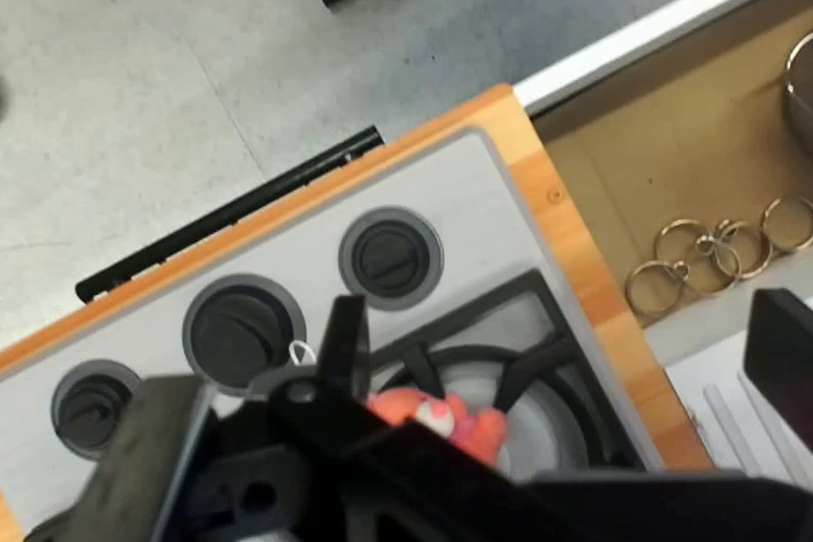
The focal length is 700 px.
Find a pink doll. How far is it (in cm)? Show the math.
Pixel: (484, 434)
Opposite edges: (382, 392), (504, 442)
Size in the image = √((504 - 382)² + (442 - 392)²) = 132 px
Actual size ≈ 5.6 cm
Depth = focal length · actual size / size in the image = 700 · 5.6 / 132 = 29.7 cm
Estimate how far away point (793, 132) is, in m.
0.42
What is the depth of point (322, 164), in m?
0.39
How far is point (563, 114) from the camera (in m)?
0.42
